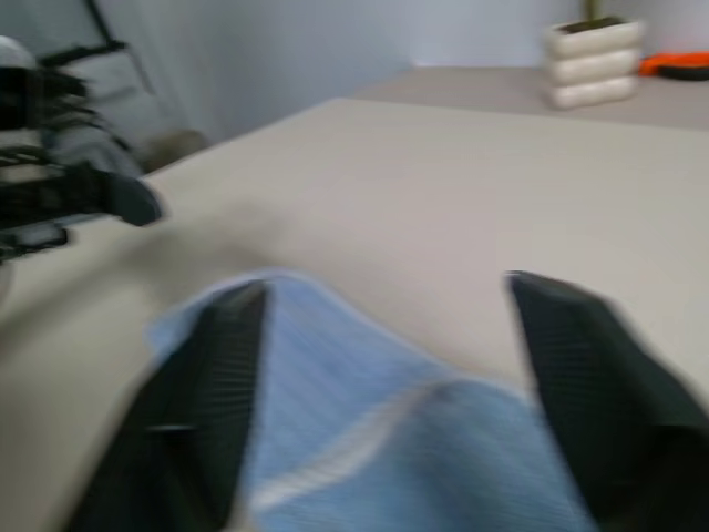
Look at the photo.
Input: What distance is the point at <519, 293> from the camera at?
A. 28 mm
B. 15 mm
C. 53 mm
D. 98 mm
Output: D.
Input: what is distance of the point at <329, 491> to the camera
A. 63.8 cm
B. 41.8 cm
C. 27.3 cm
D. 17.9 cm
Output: D.
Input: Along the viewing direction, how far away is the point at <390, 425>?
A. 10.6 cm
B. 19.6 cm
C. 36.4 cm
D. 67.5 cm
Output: B.
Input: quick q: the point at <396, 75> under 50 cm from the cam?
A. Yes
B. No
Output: B.
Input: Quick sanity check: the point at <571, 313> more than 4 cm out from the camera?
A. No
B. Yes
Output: B.
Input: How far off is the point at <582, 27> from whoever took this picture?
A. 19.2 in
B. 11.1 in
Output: A.
